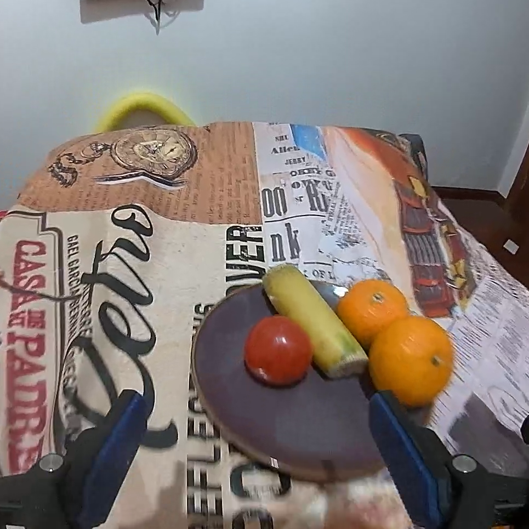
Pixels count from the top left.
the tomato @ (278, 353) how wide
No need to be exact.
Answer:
Approx. 5 cm
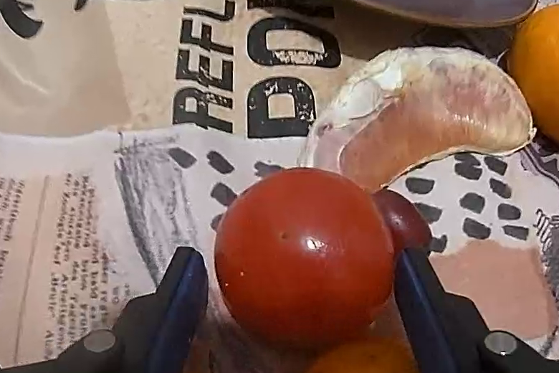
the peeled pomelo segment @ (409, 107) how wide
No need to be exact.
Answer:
Approx. 4 cm
